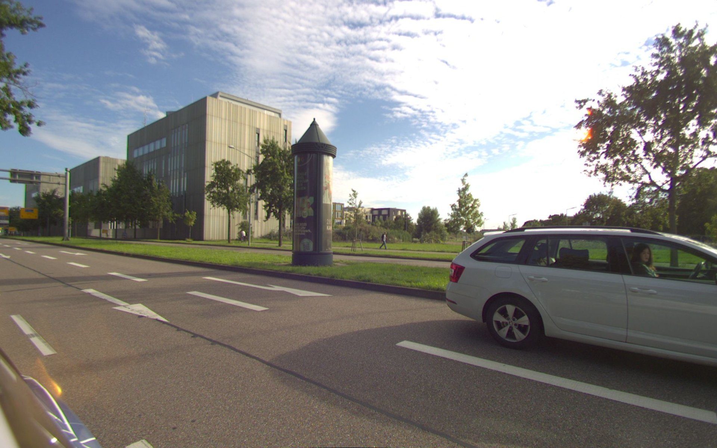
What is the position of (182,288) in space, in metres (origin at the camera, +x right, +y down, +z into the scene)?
(-4.32, 1.62, 9.41)

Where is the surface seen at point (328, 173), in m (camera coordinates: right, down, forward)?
(-0.88, -1.75, 13.72)

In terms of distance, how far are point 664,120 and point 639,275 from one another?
19.7 meters

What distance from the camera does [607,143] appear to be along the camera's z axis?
19.7m

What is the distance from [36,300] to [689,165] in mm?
24635

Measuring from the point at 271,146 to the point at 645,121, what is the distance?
2827 cm

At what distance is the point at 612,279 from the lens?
390 cm

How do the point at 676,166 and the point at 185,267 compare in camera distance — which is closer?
the point at 185,267

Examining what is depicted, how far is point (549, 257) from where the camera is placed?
4.82 m

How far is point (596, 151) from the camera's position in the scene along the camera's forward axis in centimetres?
1941

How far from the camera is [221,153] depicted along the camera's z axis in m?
63.8

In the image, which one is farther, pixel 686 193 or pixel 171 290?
pixel 686 193

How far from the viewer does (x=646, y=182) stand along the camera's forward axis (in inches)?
759

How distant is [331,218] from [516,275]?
9783mm

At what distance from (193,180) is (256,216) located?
40.5 feet

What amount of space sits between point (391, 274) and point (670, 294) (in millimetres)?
7106

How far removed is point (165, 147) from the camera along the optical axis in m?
72.4

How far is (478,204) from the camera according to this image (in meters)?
23.9

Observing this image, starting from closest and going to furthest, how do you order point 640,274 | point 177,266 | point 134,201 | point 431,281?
1. point 640,274
2. point 431,281
3. point 177,266
4. point 134,201

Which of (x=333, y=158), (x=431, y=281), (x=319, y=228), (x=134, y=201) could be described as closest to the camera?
(x=431, y=281)

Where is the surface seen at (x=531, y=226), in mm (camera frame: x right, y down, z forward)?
(2279, 48, 4739)

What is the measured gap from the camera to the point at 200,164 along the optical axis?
206 feet

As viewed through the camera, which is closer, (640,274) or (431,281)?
(640,274)
